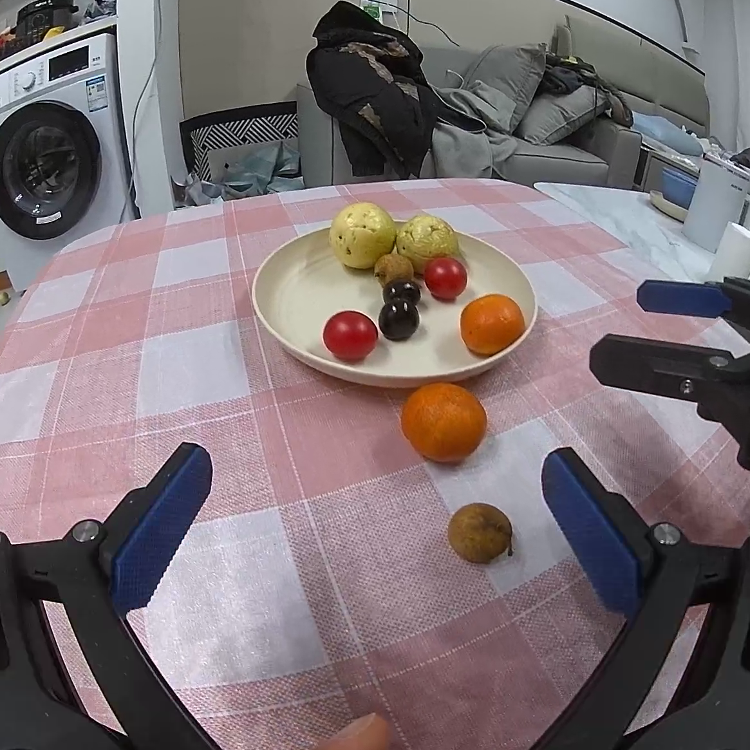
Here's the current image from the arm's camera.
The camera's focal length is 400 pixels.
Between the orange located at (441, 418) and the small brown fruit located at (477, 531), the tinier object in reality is the small brown fruit.
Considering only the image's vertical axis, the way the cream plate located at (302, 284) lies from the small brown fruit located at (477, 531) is up.
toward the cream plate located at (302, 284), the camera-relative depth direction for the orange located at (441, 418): farther
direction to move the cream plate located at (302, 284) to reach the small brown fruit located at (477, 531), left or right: right
